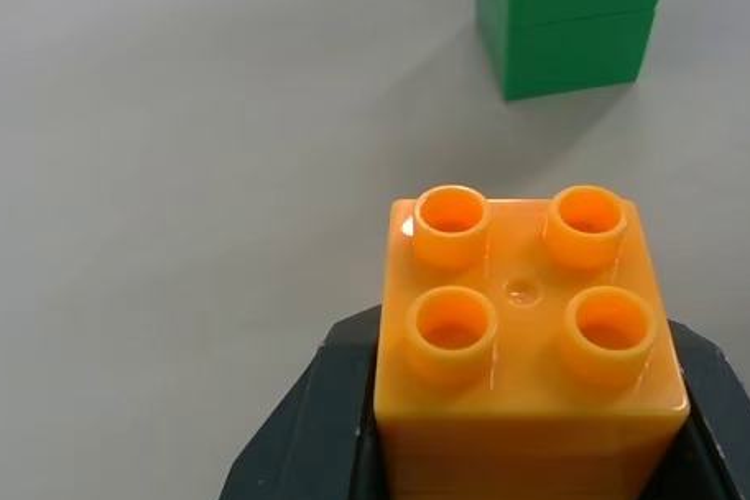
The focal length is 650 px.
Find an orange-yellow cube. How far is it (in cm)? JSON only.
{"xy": [533, 403], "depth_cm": 6.6}
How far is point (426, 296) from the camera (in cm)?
6.8
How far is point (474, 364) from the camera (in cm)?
6.6
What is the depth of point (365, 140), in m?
0.140
